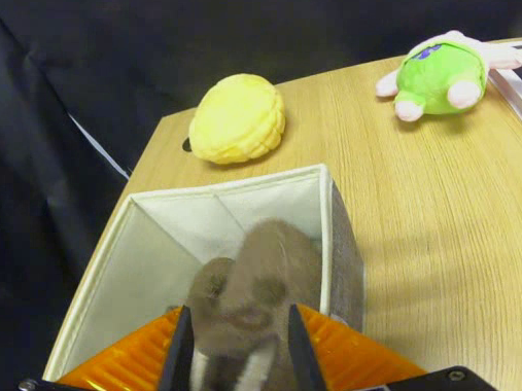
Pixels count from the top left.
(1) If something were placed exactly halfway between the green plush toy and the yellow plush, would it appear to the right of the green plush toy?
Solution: no
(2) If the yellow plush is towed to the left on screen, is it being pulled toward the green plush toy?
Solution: no
